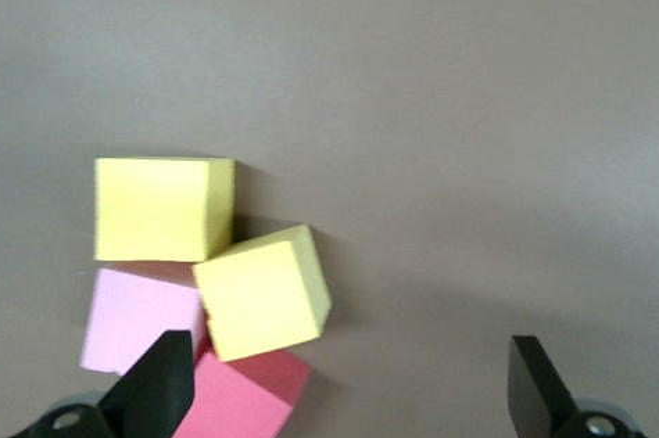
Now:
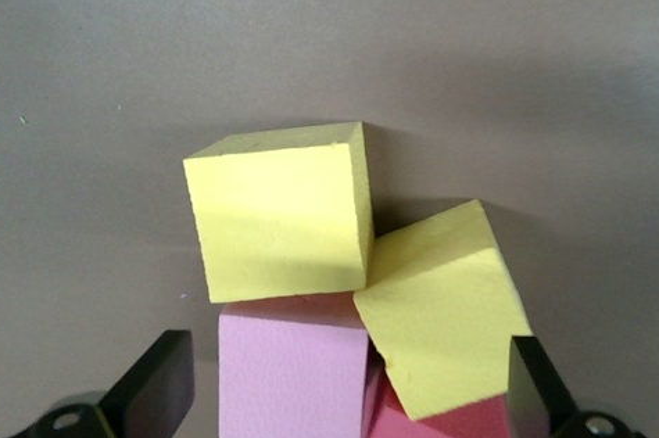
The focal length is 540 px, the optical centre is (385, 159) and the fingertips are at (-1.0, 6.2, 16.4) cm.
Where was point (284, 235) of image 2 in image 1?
[154, 217]
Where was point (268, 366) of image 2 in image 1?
[127, 310]
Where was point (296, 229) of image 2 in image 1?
[163, 214]
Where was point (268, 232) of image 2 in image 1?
[144, 213]
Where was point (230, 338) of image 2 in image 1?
[106, 287]
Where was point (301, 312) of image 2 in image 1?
[158, 273]
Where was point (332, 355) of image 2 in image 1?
[172, 305]
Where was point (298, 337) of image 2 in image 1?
[152, 290]
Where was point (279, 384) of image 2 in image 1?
[132, 324]
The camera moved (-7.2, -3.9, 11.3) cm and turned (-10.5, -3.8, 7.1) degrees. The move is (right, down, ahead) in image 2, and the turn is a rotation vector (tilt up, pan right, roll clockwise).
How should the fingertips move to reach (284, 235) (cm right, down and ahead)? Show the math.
Same point in image 1: (154, 217)
Lens distortion: small
Without the rotation = (154, 217) rotated by (10.5, 3.8, -7.1) degrees = (199, 143)
Parallax in y = 143 - 235 = -92 px
Pixels from centre = 143 - 159 = -16 px
Depth = (focal length · move down - pixels from centre · move ahead) / parallax = (540 · (-3.9) - (-16) · 11.3) / (-92) = (-2106 - (-180.8)) / (-92) = -1925.2 / (-92) = 20.9 cm
Right of the camera = (x - centre x) · depth / focal length = (284 - 385) · 20.9 / 540 = -3.9 cm
Down from the camera = (y - centre y) · depth / focal length = (235 - 159) · 20.9 / 540 = 2.9 cm
Offset = (right, down, depth) - fingertips = (-3.9, 2.9, 20.9) - (-1.0, 6.2, 16.4) = (-2.9, -3.3, 4.5) cm
Between the fingers? no
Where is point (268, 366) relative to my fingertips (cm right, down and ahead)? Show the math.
Same point in image 1: (127, 310)
Lens distortion: small
Without the rotation = (127, 310) rotated by (10.5, 3.8, -7.1) degrees = (191, 231)
Parallax in y = 231 - 366 = -135 px
Pixels from centre = 231 - 159 = 72 px
Depth = (focal length · move down - pixels from centre · move ahead) / parallax = (540 · (-3.9) - 72 · 11.3) / (-135) = (-2106 - 813.6) / (-135) = -2919.6 / (-135) = 21.6 cm
Right of the camera = (x - centre x) · depth / focal length = (268 - 385) · 21.6 / 540 = -4.7 cm
Down from the camera = (y - centre y) · depth / focal length = (366 - 159) · 21.6 / 540 = 8.3 cm
Offset = (right, down, depth) - fingertips = (-4.7, 8.3, 21.6) - (-1.0, 6.2, 16.4) = (-3.7, 2.1, 5.2) cm
Between the fingers? no
